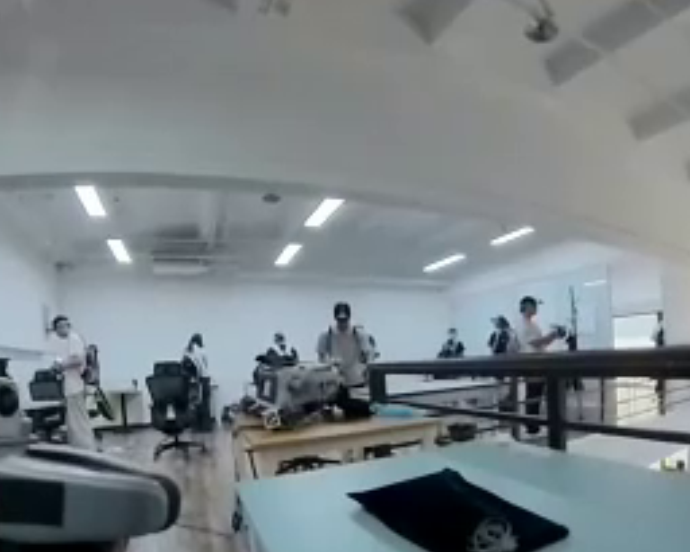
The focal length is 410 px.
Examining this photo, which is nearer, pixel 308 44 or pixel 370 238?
pixel 308 44

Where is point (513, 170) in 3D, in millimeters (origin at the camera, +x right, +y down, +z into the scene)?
(1450, -971, 3416)

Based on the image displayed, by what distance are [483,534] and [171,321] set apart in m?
6.52

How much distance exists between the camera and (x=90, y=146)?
2251 mm

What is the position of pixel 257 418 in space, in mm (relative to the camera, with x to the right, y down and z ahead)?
(-449, 692, 1938)

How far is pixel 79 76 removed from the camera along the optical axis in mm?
2342

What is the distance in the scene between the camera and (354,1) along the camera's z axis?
114.90 inches

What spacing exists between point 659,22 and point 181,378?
586.2 centimetres

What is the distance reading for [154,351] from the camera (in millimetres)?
6090

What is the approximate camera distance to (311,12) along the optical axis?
9.642 feet

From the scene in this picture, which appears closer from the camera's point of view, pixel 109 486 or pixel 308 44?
pixel 109 486

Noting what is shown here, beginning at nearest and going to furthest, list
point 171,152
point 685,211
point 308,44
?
point 171,152 → point 308,44 → point 685,211

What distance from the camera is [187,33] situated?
8.659 feet

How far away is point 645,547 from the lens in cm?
38.2

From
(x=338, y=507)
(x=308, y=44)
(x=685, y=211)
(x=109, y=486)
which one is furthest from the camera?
(x=685, y=211)

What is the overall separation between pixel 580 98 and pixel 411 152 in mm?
2522

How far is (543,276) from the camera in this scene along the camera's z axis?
5.68 metres

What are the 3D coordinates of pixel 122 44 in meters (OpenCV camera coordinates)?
(-1.461, -1.530, 2.478)

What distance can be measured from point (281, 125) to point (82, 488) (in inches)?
109.67

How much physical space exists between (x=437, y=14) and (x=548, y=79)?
1542mm

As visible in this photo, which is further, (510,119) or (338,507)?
(510,119)

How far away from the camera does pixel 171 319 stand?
627.1cm

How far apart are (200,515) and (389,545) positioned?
2.62 meters
